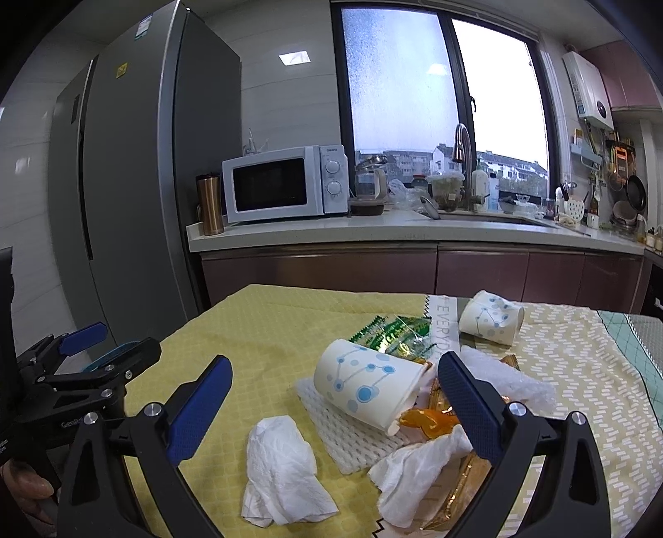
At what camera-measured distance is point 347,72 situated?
1000mm

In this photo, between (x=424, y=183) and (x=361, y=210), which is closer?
(x=361, y=210)

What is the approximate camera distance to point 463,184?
100.9cm

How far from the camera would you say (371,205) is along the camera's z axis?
0.870 meters

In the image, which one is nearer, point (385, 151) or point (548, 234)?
point (548, 234)

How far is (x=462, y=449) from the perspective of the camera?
0.394 feet

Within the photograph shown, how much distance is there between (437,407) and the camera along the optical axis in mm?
185

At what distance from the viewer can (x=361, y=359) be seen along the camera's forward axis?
0.188 meters

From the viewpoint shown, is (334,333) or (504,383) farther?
(334,333)

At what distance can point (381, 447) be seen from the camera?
0.163 metres

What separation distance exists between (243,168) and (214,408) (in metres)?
0.906

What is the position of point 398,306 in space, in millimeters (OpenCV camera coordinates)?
(99, 30, 382)

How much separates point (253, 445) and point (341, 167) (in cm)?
82.8

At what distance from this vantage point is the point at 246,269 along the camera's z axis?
0.731 meters

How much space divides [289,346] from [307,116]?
1.143m

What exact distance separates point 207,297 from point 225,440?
28.91 inches

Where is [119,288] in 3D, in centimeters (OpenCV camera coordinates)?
(-78.9, 0.6, 69.1)
